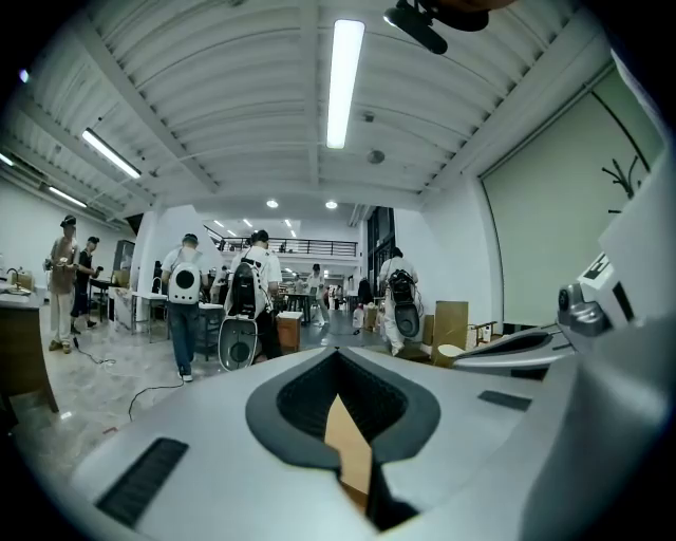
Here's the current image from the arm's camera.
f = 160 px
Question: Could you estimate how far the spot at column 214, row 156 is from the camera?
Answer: Around 168.3 centimetres.

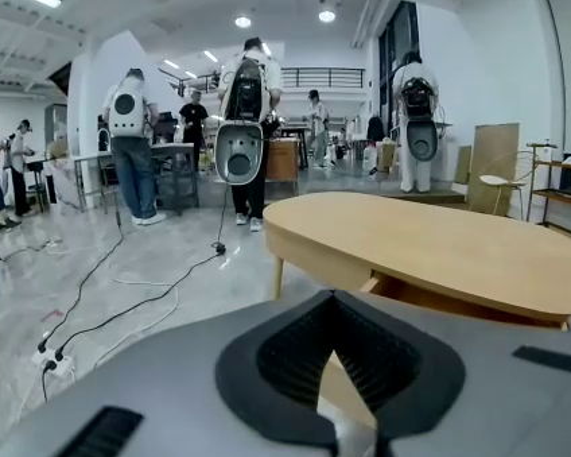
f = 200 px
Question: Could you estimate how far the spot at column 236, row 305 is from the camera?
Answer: Around 93.0 centimetres.

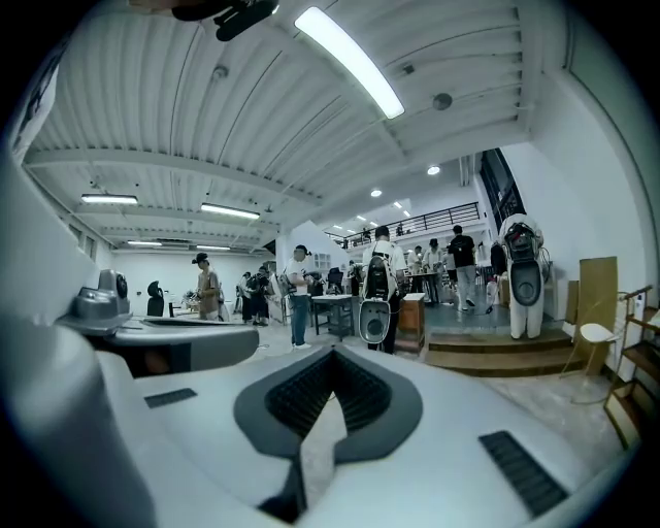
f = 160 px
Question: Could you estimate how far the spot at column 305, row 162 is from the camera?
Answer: Around 208.2 centimetres.

